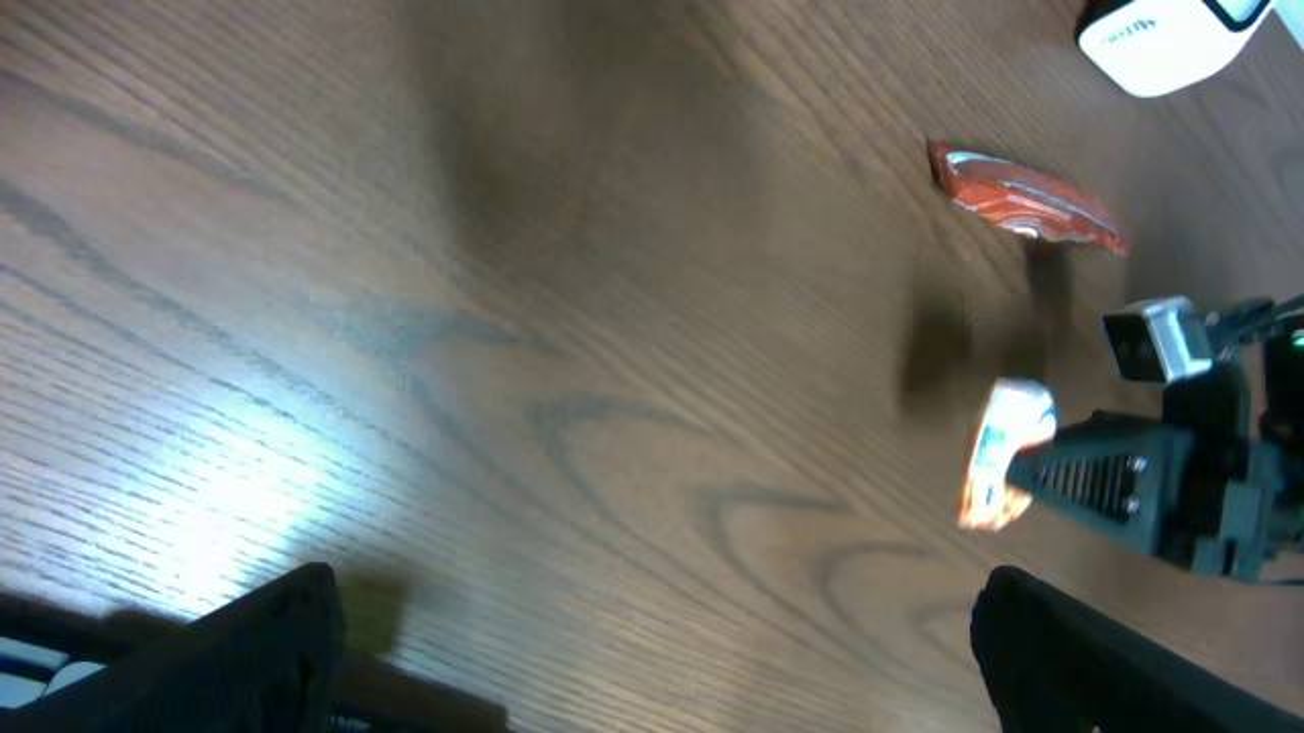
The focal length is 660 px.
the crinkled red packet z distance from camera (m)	0.428
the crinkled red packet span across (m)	0.041
